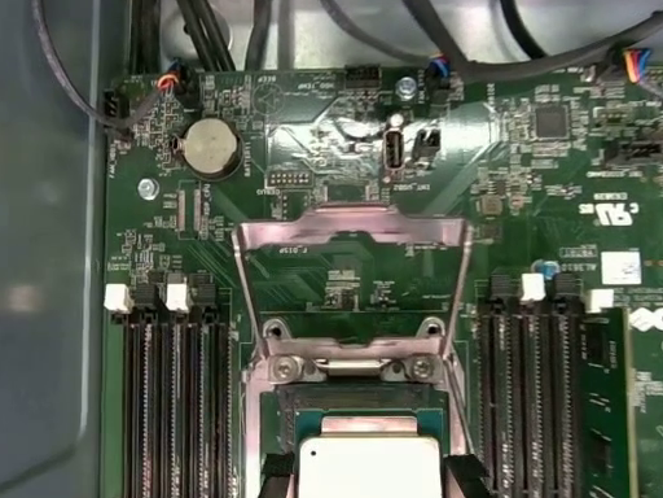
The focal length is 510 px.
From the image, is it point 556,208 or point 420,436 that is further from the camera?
point 556,208

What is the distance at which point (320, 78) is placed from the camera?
19.1cm

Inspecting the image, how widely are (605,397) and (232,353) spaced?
122 mm

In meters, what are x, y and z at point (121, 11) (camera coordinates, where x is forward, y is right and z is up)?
(0.207, -0.083, 0.094)

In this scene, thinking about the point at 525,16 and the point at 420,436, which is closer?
the point at 420,436

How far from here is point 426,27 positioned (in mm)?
153

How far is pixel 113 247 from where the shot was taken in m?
0.19

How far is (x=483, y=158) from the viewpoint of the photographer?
0.18 meters

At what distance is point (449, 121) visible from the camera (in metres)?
0.19

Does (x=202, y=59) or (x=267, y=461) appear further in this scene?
(x=202, y=59)

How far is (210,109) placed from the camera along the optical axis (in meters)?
0.19

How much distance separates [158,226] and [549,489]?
0.17 m

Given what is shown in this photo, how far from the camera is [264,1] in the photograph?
0.21 metres

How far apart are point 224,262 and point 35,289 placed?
0.06m

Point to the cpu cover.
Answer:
[350,234]

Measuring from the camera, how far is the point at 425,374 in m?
0.17

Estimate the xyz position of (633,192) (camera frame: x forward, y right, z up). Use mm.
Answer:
(180, 108, 20)
